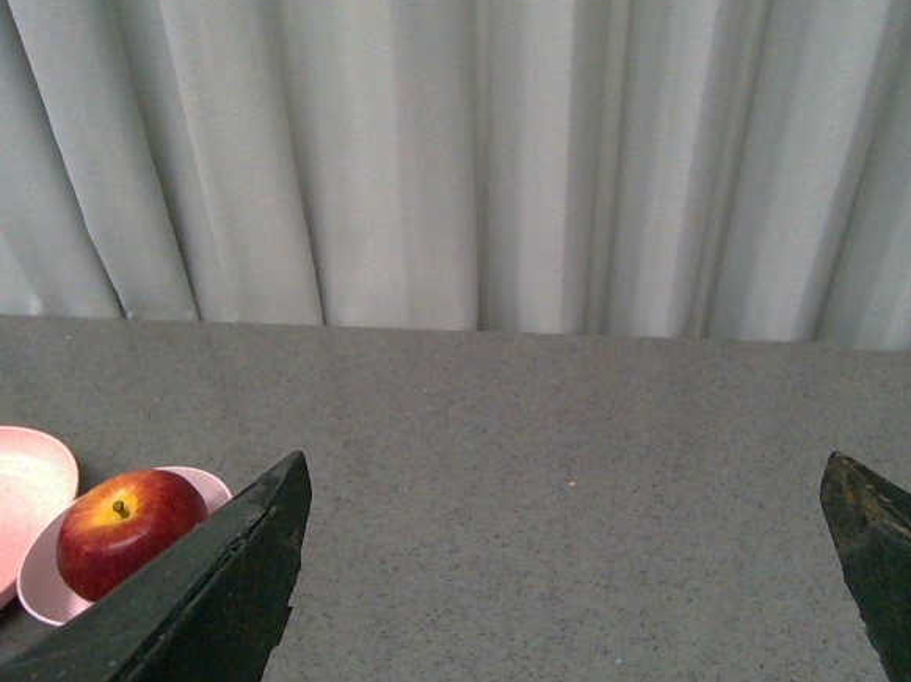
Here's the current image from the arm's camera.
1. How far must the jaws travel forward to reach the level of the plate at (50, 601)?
Approximately 0.168 m.
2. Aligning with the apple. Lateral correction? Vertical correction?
0.222 m left and 0.204 m down in the gripper's own frame.
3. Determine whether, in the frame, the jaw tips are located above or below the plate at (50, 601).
In the frame, the jaw tips are above the plate at (50, 601).
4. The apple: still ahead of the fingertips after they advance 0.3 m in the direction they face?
No
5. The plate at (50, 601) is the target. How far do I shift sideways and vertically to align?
Move 0.286 m left and 0.266 m down to align with the plate at (50, 601).
